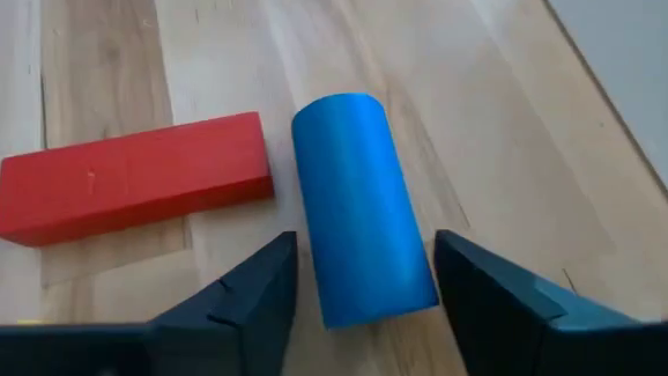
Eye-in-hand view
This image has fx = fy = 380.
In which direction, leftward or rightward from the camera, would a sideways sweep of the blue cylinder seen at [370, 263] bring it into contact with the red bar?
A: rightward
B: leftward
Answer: B
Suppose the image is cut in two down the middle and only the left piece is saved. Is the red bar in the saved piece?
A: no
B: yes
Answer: B
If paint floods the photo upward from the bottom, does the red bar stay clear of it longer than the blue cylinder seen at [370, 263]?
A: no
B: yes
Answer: B
